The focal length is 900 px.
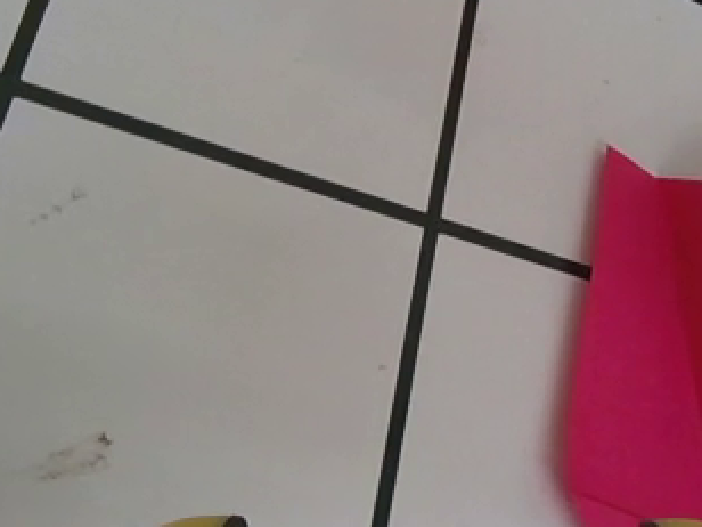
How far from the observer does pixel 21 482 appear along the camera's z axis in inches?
6.99

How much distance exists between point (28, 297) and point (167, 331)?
0.03 metres

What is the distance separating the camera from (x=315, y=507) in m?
0.20

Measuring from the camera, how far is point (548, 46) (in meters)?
0.24

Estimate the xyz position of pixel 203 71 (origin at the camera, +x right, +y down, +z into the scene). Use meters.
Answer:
(-0.033, -0.044, 0.209)

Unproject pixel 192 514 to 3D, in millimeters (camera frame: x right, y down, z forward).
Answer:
(-31, 50, 186)

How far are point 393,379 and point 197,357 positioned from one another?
4.4 centimetres

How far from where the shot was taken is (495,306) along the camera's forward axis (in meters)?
0.22

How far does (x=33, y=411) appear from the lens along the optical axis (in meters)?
0.18

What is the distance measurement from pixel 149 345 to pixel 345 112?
0.07 m

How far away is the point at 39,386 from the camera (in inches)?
7.18

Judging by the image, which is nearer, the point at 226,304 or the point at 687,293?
the point at 226,304

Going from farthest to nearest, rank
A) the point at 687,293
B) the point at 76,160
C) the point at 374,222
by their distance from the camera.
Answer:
the point at 687,293 > the point at 374,222 > the point at 76,160

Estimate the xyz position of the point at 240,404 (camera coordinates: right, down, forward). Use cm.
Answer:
(-2.3, 3.0, 19.4)

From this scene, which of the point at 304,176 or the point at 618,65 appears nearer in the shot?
the point at 304,176

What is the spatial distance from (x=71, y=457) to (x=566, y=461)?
11.3 cm

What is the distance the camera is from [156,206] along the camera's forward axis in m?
0.20

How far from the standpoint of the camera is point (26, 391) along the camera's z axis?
182 mm

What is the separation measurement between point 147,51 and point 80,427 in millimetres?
83

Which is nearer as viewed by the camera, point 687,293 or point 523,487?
point 523,487

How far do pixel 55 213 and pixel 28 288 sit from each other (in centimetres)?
1.6

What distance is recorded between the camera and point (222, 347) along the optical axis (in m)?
0.20

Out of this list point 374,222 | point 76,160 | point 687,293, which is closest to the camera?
point 76,160
